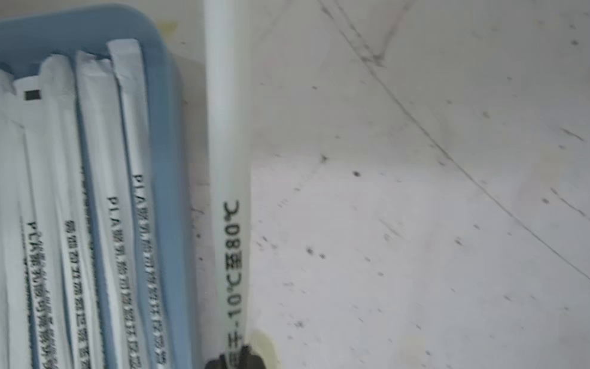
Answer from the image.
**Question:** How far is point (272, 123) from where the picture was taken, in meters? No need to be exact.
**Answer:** 0.20 meters

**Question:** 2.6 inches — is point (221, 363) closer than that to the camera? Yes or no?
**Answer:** No

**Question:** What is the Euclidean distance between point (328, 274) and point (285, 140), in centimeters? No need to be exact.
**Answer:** 7 centimeters

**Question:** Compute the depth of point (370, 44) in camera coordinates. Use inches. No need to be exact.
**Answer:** 8 inches

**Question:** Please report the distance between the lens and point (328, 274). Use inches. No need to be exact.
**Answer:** 8 inches

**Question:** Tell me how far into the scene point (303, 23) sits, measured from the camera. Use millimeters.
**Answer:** 201 millimeters

